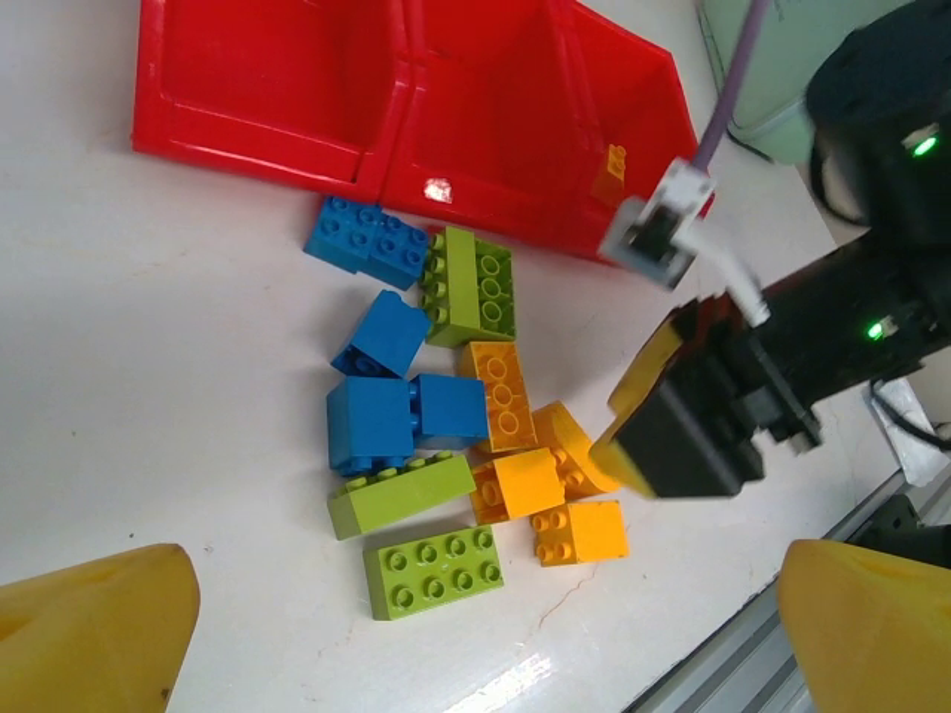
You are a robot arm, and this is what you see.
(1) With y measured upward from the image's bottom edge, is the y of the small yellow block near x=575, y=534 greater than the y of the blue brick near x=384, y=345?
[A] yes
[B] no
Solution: B
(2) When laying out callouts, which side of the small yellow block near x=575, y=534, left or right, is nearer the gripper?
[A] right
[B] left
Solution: B
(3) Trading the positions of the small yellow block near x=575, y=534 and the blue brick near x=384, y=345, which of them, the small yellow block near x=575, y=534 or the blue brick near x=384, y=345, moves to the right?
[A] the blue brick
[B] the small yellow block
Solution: A
